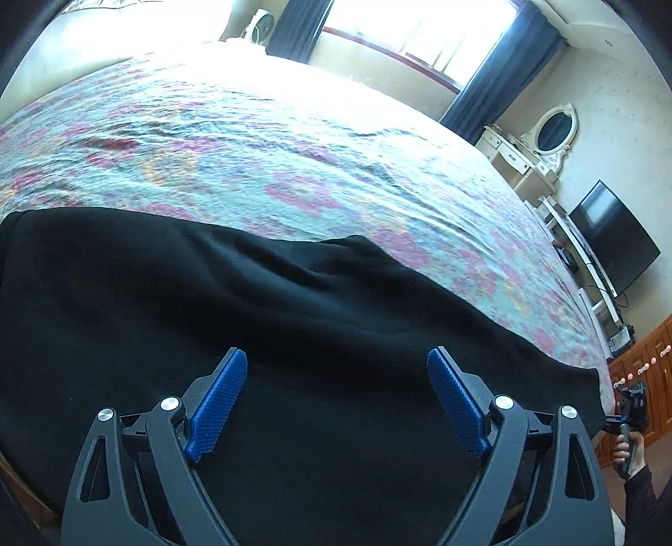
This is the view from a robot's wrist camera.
sensor-to-floral bedspread seen at column 294, row 160 distance:
30.9 cm.
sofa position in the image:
No sofa in view.
